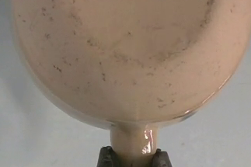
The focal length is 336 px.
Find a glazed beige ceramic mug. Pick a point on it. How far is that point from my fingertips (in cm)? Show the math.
Where the fingertips would meet: at (140, 157), depth ≈ 14.9 cm
Glazed beige ceramic mug: at (130, 14), depth ≈ 10.1 cm
Forward = object depth - fingertip depth = 10.1 - 14.9 = -4.8 cm
Right of the fingertips ≈ -0.2 cm
Down from the fingertips ≈ -4.9 cm
Distance = √(forward² + right² + down²) = √((-4.8)² + (-0.2)² + (-4.9)²) = 6.9 cm
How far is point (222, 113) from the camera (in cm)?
32.2
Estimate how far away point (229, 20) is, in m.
0.108
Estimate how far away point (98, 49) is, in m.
0.100
